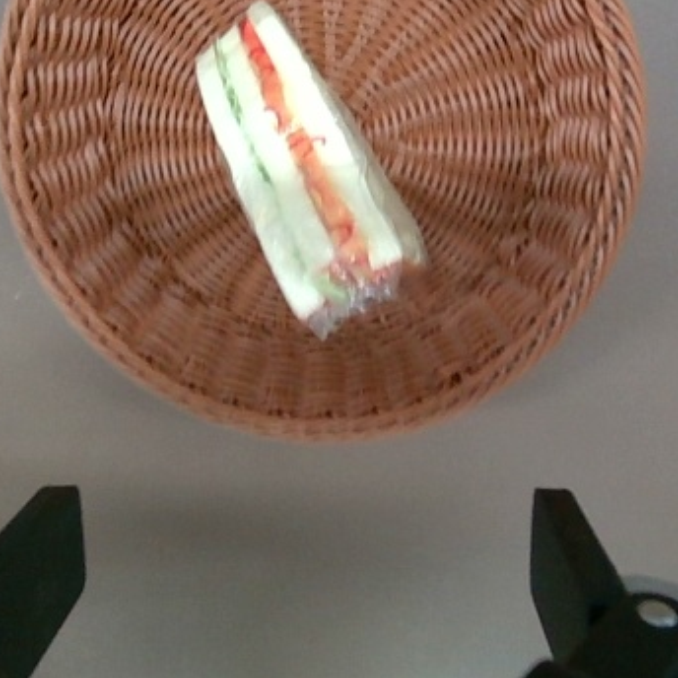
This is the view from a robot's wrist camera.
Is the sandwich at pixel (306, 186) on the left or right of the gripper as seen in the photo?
Pretty sure it's left.
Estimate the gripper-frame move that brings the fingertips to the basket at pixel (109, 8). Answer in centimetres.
It's 10.9 centimetres left, 13.4 centimetres up and 22.1 centimetres forward in the gripper's frame.
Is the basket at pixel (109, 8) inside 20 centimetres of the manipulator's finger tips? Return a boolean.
false
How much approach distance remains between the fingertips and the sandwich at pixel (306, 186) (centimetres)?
The sandwich at pixel (306, 186) is 14.7 centimetres ahead.
